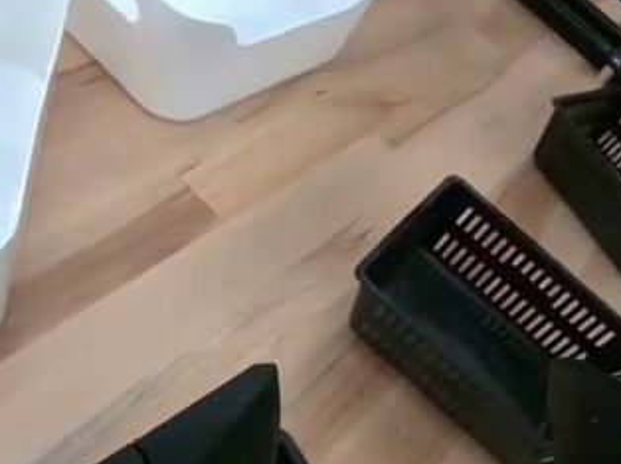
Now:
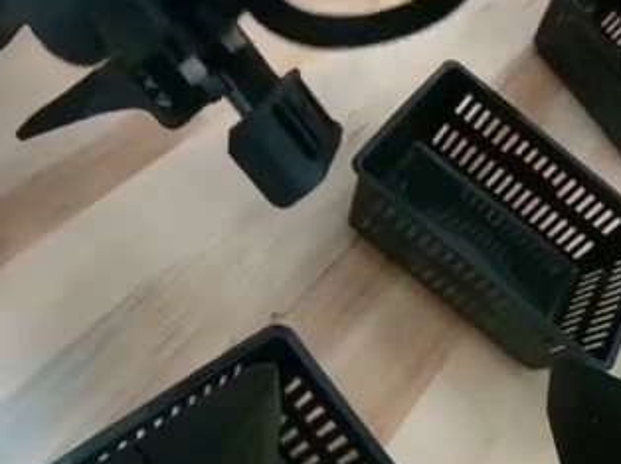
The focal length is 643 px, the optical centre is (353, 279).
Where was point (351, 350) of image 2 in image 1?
[342, 454]
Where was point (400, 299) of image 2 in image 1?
[394, 403]
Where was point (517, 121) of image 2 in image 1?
[514, 235]
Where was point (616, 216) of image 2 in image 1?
[608, 329]
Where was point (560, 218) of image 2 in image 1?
[554, 328]
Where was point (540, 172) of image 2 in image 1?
[536, 284]
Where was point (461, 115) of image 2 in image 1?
[462, 226]
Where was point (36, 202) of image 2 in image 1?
[53, 293]
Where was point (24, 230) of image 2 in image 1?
[39, 319]
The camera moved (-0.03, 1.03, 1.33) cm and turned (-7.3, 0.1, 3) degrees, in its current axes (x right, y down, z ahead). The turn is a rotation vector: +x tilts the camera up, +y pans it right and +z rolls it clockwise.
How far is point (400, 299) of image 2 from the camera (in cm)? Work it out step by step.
In image 1: (394, 403)
Lens distortion: small
Without the rotation = (394, 403) rotated by (7.3, -0.1, -3) degrees = (396, 317)
Disparity in y = 317 - 299 = 18 px
Pixels from centre = 317 - 279 = 38 px
Depth = (focal length · move down - pixels from centre · move ahead) / disparity = (643 · 1.03 - 38 · 1.33) / 18 = (662.29 - 50.54) / 18 = 611.75 / 18 = 34.0 cm
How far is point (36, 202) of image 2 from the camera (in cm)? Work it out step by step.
In image 1: (53, 293)
Lens distortion: small
Without the rotation = (53, 293) rotated by (7.3, -0.1, -3) degrees = (49, 227)
Disparity in y = 227 - 202 = 25 px
Pixels from centre = 227 - 279 = -52 px
Depth = (focal length · move down - pixels from centre · move ahead) / disparity = (643 · 1.03 - (-52) · 1.33) / 25 = (662.29 - (-69.16)) / 25 = 731.45 / 25 = 29.3 cm
